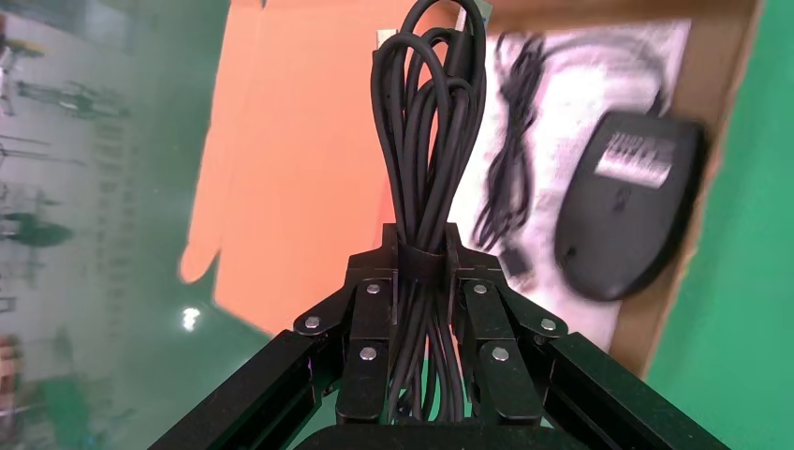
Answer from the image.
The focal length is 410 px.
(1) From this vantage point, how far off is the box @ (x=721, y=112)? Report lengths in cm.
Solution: Its depth is about 19.7 centimeters.
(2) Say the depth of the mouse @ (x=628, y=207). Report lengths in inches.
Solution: Looks like 8.4 inches.
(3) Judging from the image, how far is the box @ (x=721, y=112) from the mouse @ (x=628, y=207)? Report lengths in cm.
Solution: 6.1 centimeters
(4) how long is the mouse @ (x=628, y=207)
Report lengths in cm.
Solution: Estimated 10.2 centimeters.
